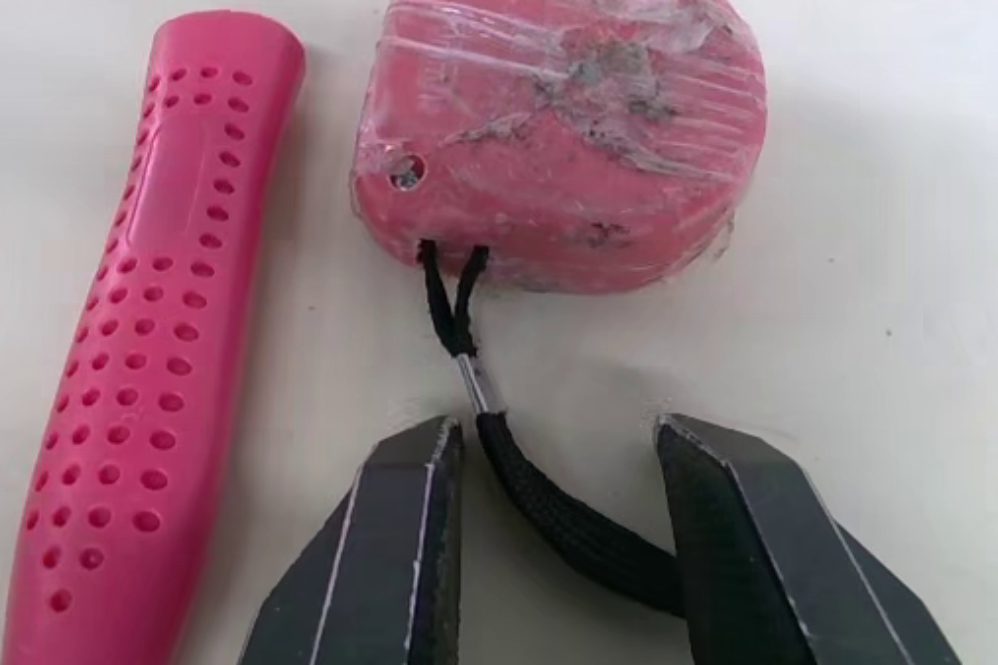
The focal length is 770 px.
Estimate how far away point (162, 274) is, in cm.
9.7
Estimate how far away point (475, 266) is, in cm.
10.4
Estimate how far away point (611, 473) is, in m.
0.099
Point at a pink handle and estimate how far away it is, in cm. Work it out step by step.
Location: (130, 465)
Edge pixels: (67, 361), (232, 400)
Size in pixels = sqrt((232 - 67)^2 + (400 - 361)^2) = 170 px
Actual size: about 2.0 cm
Distance = focal length * actual size / size in pixels = 770 * 2.0 / 170 = 9.1 cm
